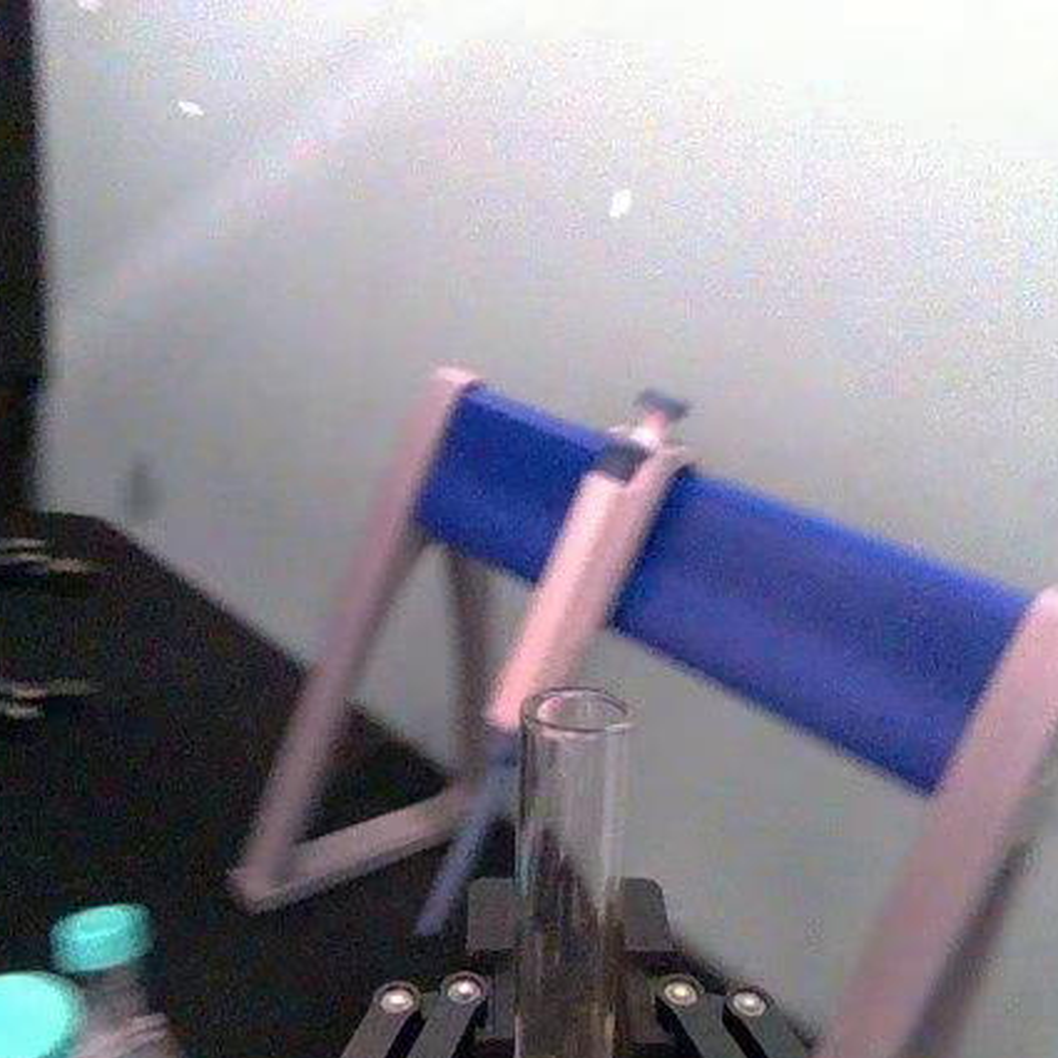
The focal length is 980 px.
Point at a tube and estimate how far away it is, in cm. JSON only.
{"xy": [571, 728], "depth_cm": 13.4}
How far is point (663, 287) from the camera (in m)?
0.490
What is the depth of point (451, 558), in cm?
50.2
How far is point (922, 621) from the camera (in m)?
0.307
